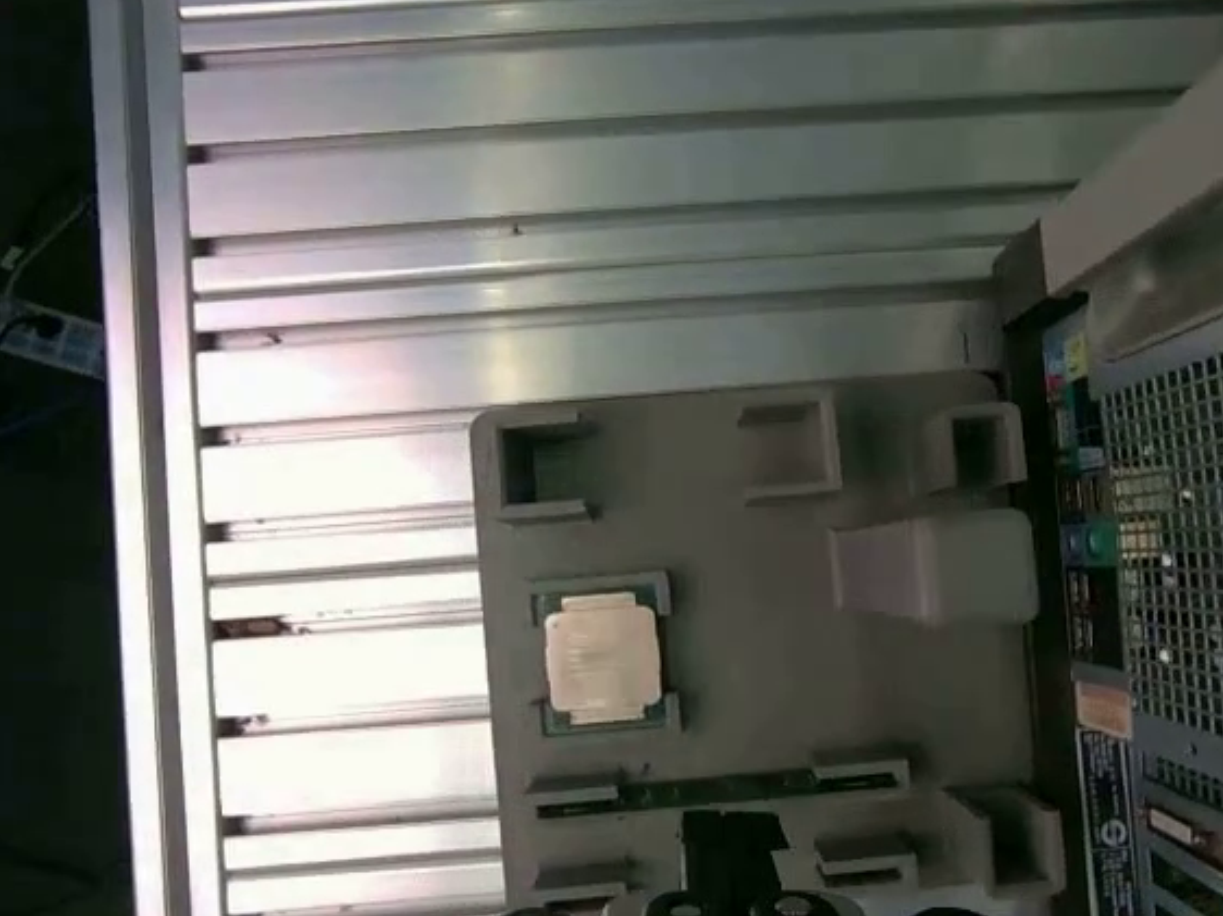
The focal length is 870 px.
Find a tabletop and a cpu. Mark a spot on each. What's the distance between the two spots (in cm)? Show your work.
Tabletop: at (632, 203), depth ≈ 35.2 cm
Cpu: at (608, 655), depth ≈ 32.6 cm
Gap across the image ≈ 18.1 cm
Depth gap = 35.2 − 32.6 = 2.6 cm
Total distance = √(gap across the image² + depth gap²) = √(18.1² + 2.6²) = 18.3 cm
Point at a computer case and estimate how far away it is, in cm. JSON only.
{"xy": [1219, 529], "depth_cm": 24.3}
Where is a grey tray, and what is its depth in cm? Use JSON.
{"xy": [849, 706], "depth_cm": 34.2}
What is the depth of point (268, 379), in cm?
34.7
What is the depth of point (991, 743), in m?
0.343
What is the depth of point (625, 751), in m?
0.338
